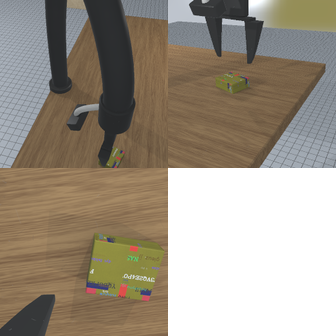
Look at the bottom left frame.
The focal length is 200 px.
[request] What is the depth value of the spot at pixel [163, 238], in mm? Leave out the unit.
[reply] 191
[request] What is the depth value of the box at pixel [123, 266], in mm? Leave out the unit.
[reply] 176
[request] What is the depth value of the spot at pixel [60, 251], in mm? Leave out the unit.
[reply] 200
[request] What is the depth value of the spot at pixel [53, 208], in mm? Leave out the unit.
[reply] 186
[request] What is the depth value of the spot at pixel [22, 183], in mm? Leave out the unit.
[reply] 179
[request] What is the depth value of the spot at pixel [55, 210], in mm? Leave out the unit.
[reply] 186
